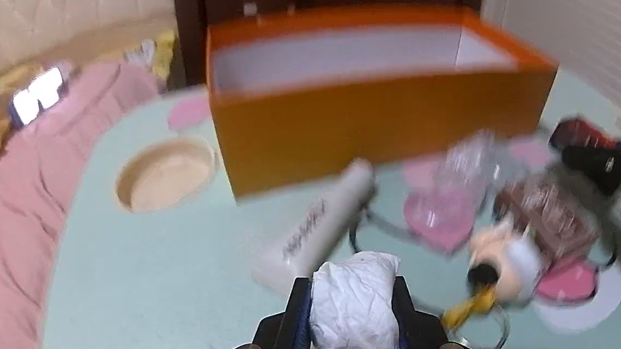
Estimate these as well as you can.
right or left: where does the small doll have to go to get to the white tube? left
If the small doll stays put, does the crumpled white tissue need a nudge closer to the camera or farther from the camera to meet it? farther
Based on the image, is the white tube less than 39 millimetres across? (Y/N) Y
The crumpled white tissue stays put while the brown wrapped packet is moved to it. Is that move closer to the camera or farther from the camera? closer
